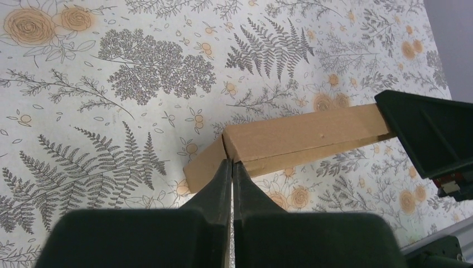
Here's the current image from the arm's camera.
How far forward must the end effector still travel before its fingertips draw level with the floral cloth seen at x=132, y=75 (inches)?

5.5

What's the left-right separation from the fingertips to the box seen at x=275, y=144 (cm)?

right: 2.7

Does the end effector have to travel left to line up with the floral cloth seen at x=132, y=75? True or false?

True

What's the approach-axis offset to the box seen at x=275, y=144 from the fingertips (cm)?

1.6

